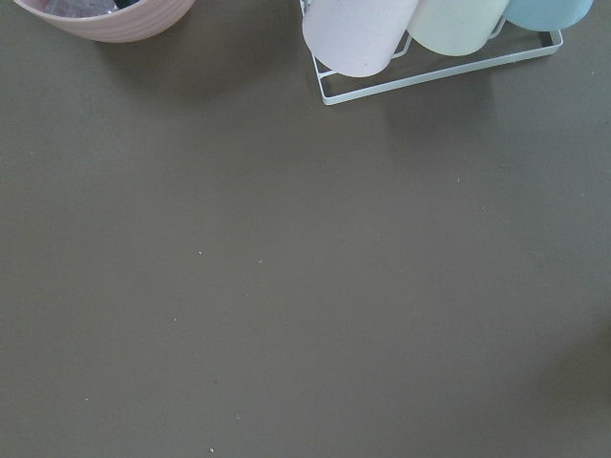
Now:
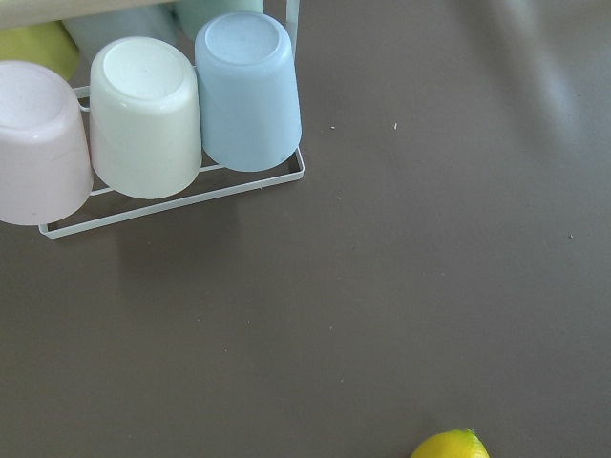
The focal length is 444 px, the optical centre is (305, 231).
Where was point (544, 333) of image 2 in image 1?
out of view
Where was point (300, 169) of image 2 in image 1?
[555, 43]
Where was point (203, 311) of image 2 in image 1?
[461, 173]
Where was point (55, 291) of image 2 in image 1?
[333, 150]
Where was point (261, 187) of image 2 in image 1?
[514, 61]
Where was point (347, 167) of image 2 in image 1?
[601, 43]
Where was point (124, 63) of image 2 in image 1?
out of view
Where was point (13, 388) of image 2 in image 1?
[305, 226]
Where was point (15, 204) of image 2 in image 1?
[357, 53]
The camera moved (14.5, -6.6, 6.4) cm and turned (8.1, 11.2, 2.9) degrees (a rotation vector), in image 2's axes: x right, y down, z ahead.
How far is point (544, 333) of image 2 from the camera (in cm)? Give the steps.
In image 1: out of view, so can't triangulate
Estimated depth ≈ 39.6 cm
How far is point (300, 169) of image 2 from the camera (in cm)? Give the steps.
In image 1: (555, 43)
Lens distortion: small
Without the rotation = (555, 43) rotated by (-8.1, -11.2, -2.9) degrees = (435, 116)
Shift in x = 435 - 300 = 135 px
Pixels from centre = 435 - 305 = 130 px
Depth = (focal length × move right - pixels from centre × move ahead) / shift = (444 × 14.5 - 130 × 6.4) / 135 = (6438 - 832) / 135 = 5606 / 135 = 41.5 cm
